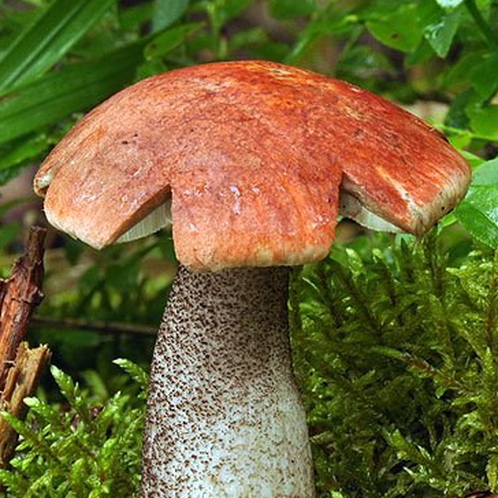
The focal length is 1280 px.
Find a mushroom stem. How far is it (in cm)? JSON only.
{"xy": [223, 448], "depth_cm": 31.7}
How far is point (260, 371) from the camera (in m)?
0.320
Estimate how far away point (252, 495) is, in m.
0.317
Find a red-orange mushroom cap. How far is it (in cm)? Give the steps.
Position in the image: (248, 163)
Edges: (38, 171), (465, 163)
Span in pixels = √((465 - 38)² + (171 - 163)²) = 427 px
True span ≈ 9.6 cm
Distance = focal length × true span / span in pixels = 1280 × 9.6 / 427 = 28.8 cm
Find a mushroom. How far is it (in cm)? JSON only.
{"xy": [231, 290], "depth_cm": 31.9}
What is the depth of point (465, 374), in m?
0.338
